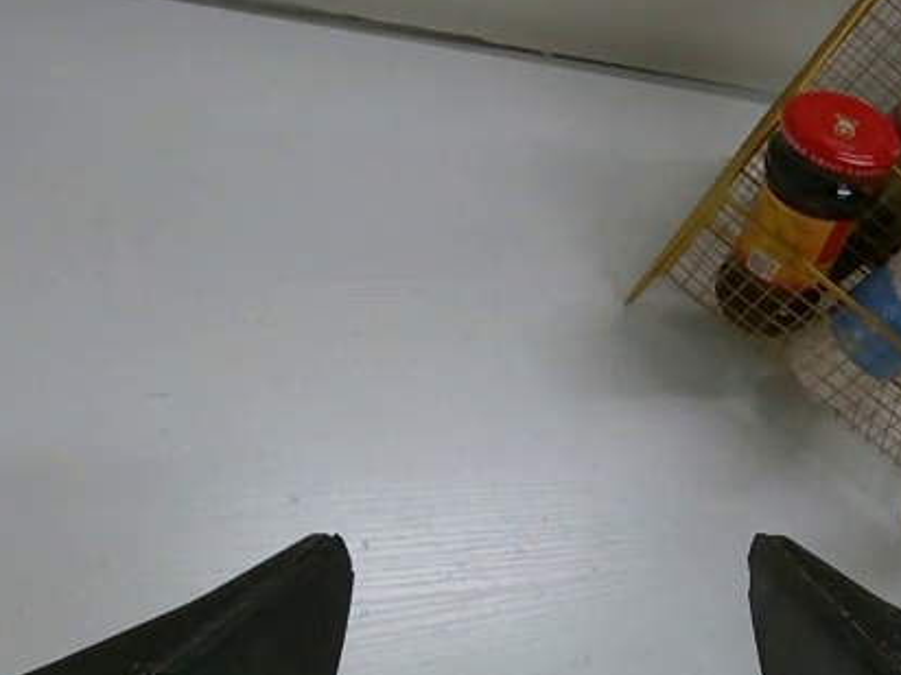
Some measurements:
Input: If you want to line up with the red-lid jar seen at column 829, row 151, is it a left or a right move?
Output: Right, as far as I can tell.
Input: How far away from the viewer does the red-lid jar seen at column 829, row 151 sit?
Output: 0.434 metres, roughly.
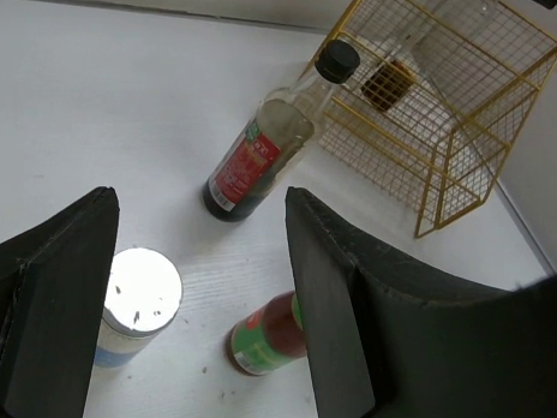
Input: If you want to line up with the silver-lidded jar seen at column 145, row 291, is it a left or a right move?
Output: Left, as far as I can tell.
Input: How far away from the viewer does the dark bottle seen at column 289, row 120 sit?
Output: 0.414 metres, roughly.
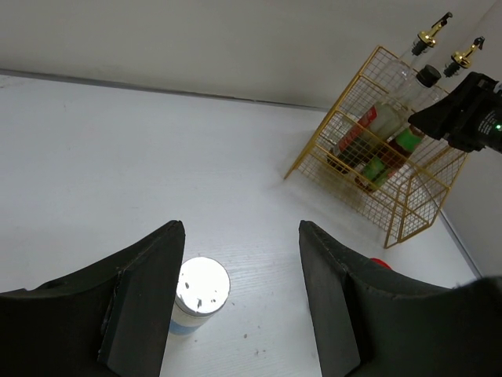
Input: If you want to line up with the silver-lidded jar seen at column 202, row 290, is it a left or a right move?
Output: Left, as far as I can tell.
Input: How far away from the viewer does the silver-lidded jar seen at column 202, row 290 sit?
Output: 0.290 metres, roughly.
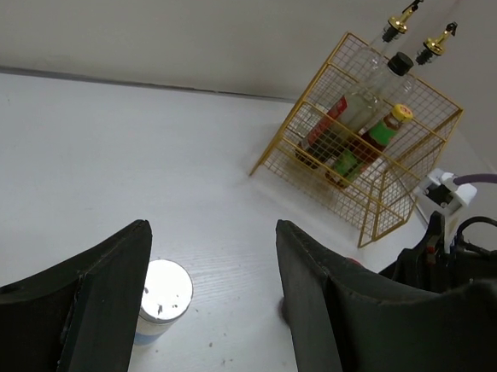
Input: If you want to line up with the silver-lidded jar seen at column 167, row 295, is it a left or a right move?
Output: Left, as far as I can tell.
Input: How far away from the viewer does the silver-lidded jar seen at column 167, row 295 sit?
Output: 0.296 metres, roughly.
